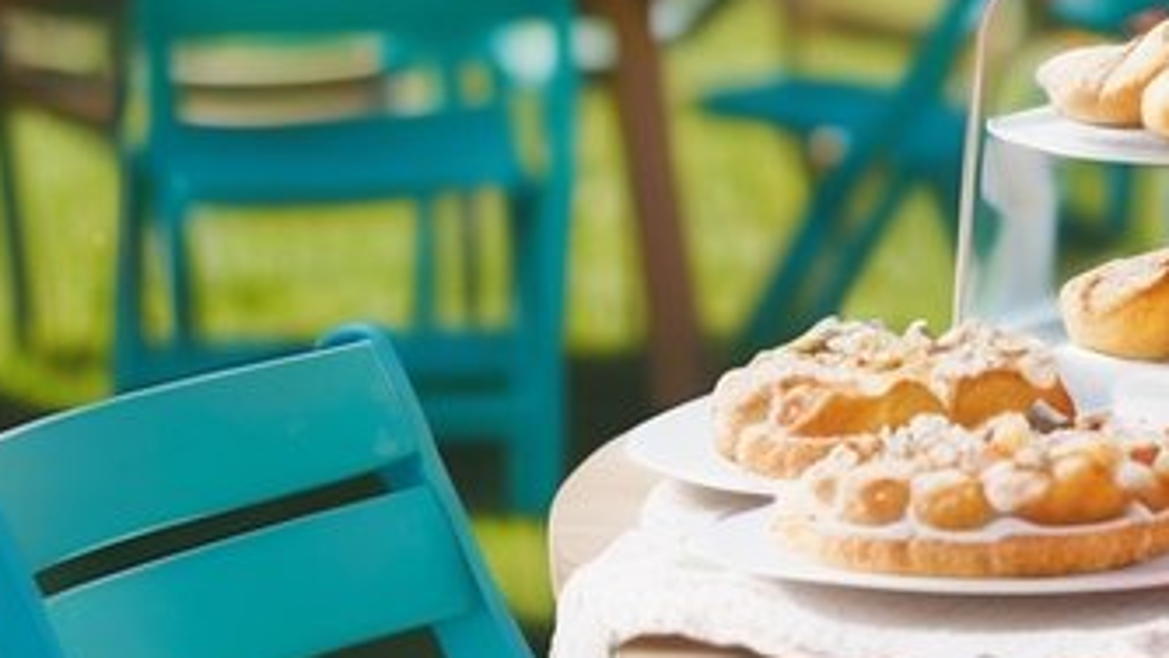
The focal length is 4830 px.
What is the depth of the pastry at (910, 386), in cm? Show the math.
Edge pixels: (713, 427), (1051, 352)
Actual size ~ 22.7 cm
Apparent size = sqrt((1051 - 713)**2 + (427 - 352)**2) = 346 px
Distance from the camera = focal length * actual size / apparent size = 4830 * 22.7 / 346 = 316.9 cm
